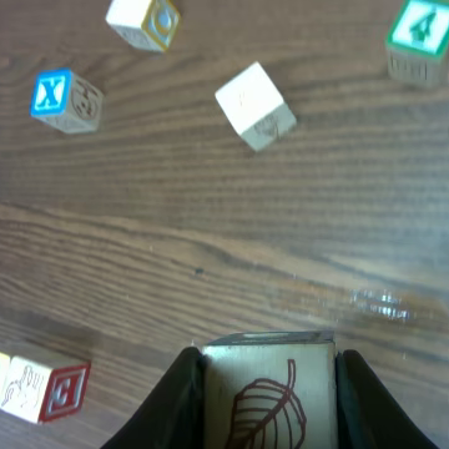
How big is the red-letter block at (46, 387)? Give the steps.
Physical span ~ 4.2 cm
Edge pixels: (8, 377), (82, 398)
Span in pixels = sqrt((82 - 8)**2 + (398 - 377)**2) = 77 px
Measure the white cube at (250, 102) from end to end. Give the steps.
Physical span ~ 4.0 cm
Edge pixels: (234, 77), (275, 139)
Span in pixels = sqrt((275 - 234)**2 + (139 - 77)**2) = 74 px
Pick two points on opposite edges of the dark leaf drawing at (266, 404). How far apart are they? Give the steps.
Physical span ~ 1.4 cm
Edge pixels: (233, 404), (301, 404)
Span in pixels = 301 - 233 = 68 px
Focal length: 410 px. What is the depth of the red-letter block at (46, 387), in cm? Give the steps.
Depth = focal length * physical span / span in pixels = 410 * 4.2 / 77 = 22.4 cm
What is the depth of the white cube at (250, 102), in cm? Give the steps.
Depth = focal length * physical span / span in pixels = 410 * 4.0 / 74 = 22.2 cm
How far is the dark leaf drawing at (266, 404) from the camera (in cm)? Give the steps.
Depth = focal length * physical span / span in pixels = 410 * 1.4 / 68 = 8.4 cm
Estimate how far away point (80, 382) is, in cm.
24.2
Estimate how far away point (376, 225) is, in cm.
21.2
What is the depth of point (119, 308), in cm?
25.1
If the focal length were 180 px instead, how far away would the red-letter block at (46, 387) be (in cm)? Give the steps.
Depth = focal length * physical span / span in pixels = 180 * 4.2 / 77 = 9.8 cm
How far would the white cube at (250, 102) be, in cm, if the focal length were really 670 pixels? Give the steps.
Depth = focal length * physical span / span in pixels = 670 * 4.0 / 74 = 36.2 cm
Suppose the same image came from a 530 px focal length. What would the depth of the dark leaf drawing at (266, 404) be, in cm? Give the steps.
Depth = focal length * physical span / span in pixels = 530 * 1.4 / 68 = 10.9 cm
